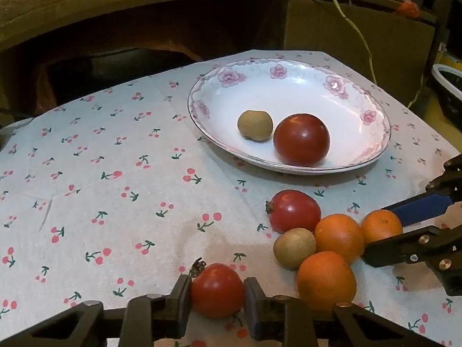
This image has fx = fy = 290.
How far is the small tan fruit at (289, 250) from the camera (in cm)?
17.1
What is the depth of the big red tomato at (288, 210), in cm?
19.2
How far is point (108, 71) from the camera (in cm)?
37.6
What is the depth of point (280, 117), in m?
0.265
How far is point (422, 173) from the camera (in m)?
0.227
